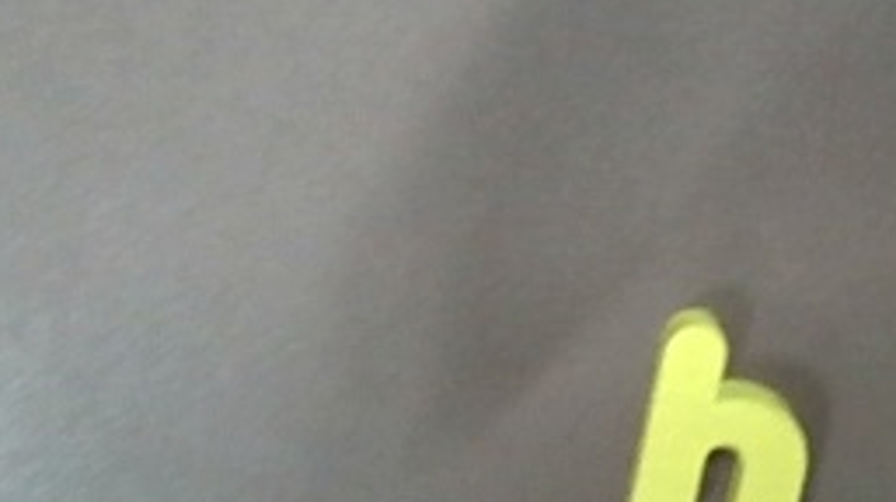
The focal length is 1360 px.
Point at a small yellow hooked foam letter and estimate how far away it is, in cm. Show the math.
Pixel: (709, 409)
Endpoints: (647, 426), (807, 461)
Size in the image = √((807 − 647)² + (461 − 426)²) = 164 px
Real size ≈ 2.3 cm
Distance = focal length × real size ÷ size in the image = 1360 × 2.3 ÷ 164 = 19.1 cm
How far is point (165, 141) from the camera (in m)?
0.19
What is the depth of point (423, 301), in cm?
19.3
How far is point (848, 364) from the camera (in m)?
0.20
